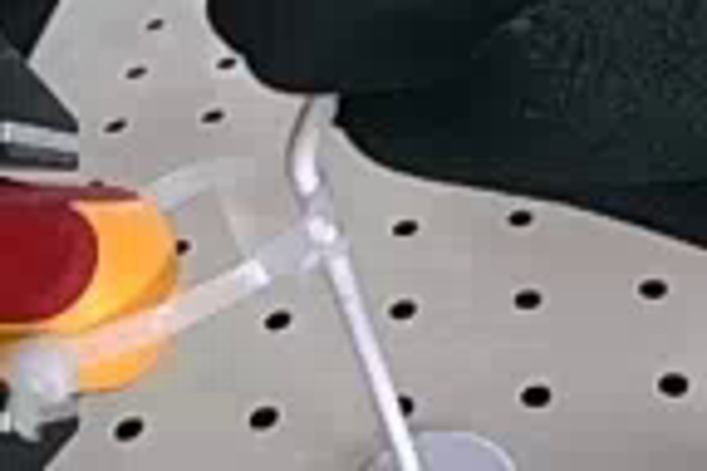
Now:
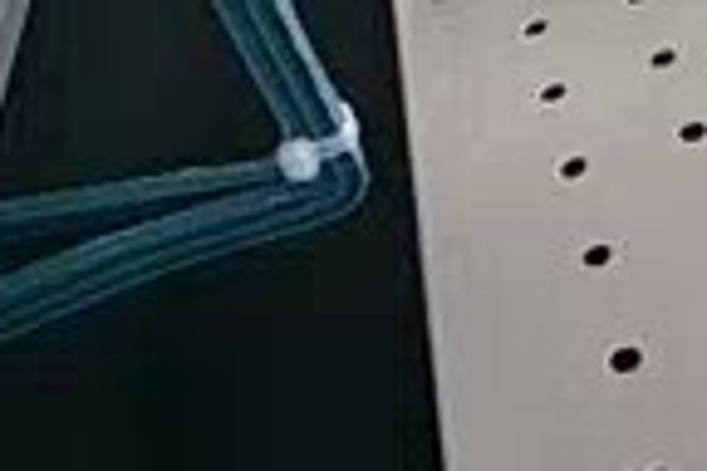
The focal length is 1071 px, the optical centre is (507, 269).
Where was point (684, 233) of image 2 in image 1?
out of view
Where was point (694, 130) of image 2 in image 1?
[131, 427]
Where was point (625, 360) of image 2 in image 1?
out of view
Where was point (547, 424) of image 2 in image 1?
out of view
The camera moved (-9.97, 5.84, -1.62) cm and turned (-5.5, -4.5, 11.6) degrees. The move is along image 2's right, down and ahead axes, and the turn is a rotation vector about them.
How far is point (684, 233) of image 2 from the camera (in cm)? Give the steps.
Same point in image 1: out of view, so can't triangulate
Depth by eye ≈ 23.2 cm
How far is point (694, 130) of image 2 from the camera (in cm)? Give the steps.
Same point in image 1: (131, 427)
Lens distortion: small
With the camera's turn undone = (131, 427) rotated by (5.5, 4.5, -11.6) degrees = (254, 383)
Shift in x = 254 − 694 = -440 px
Pixels from centre = 254 − 507 = -253 px
Depth = (focal length × move right − pixels from centre × move ahead) ÷ shift = (1071 × (-9.97) − (-253) × (-1.62)) ÷ (-440) = (-10677.87 − 409.86) ÷ (-440) = -11087.73 ÷ (-440) = 25.2 cm
